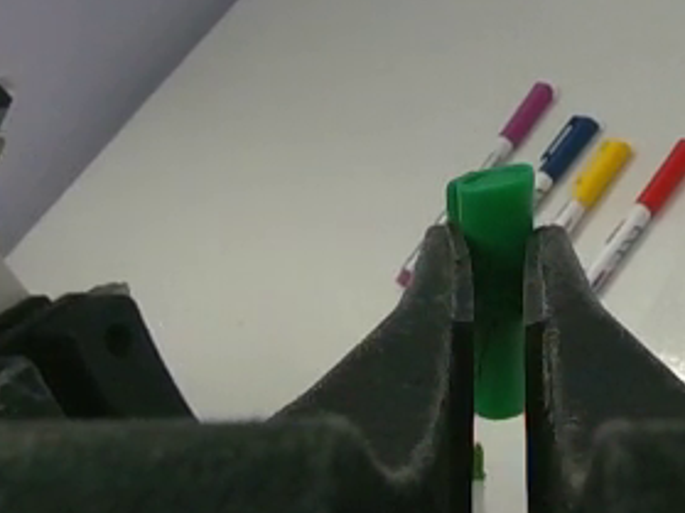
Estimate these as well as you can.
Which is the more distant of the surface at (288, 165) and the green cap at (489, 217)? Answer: surface at (288, 165)
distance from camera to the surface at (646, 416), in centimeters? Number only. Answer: 7.7
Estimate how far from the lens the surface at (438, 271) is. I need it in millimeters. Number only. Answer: 121
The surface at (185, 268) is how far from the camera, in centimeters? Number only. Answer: 65.3
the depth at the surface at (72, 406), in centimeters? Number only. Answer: 22.4
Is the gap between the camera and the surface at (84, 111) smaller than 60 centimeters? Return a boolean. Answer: False
